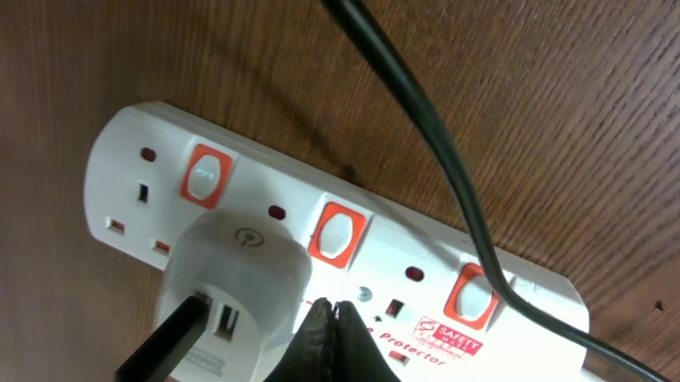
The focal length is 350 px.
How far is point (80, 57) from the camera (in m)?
0.152
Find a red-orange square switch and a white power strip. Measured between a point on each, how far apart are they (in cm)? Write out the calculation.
Red-orange square switch: at (208, 169), depth ≈ 12.9 cm
White power strip: at (400, 266), depth ≈ 12.4 cm
Gap in the image plane ≈ 7.9 cm
Depth gap = 12.9 - 12.4 = 0.5 cm
Straight-line distance = √(gap in the image plane² + depth gap²) = √(7.9² + 0.5²) = 7.9 cm
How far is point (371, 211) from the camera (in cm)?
12.5
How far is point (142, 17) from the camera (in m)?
0.138
